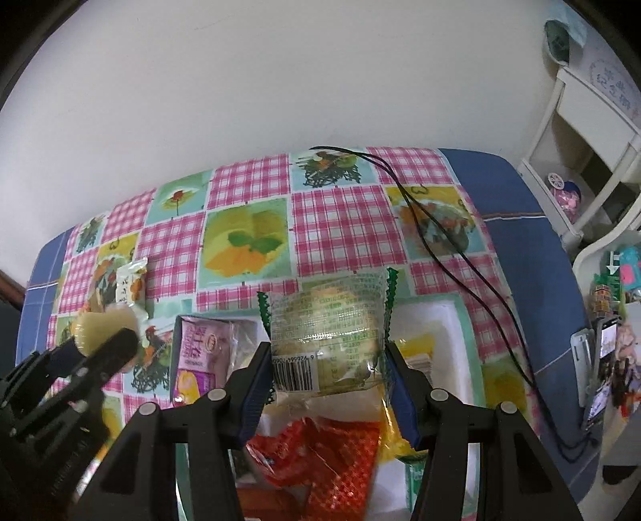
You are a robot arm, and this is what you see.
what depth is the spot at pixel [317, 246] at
275 mm.
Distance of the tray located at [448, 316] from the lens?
231 mm.
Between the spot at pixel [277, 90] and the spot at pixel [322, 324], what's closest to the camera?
The spot at pixel [322, 324].
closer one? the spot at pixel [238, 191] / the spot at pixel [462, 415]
The spot at pixel [462, 415].
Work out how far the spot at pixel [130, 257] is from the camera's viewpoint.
286 mm.
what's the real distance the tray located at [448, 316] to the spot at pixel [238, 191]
311 mm.
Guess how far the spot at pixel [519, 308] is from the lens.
235 mm.
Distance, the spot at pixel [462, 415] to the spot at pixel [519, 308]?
264 mm.
